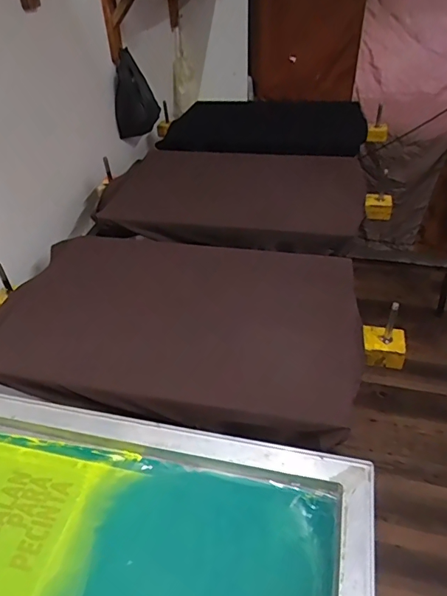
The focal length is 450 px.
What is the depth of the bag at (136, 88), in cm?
139.0
